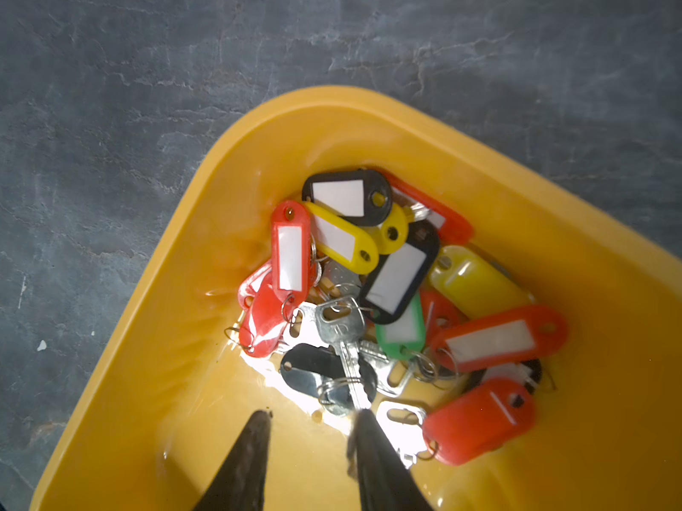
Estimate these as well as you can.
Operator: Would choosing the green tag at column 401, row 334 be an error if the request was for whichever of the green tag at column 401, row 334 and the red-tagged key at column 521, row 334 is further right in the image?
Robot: yes
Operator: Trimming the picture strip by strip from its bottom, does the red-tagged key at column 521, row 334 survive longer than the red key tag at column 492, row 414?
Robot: yes
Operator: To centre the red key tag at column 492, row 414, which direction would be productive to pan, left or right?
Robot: right
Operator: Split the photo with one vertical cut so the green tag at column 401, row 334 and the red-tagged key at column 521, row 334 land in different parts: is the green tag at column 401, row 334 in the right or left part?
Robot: left
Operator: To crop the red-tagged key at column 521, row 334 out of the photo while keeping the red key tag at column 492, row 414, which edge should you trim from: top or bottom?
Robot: top
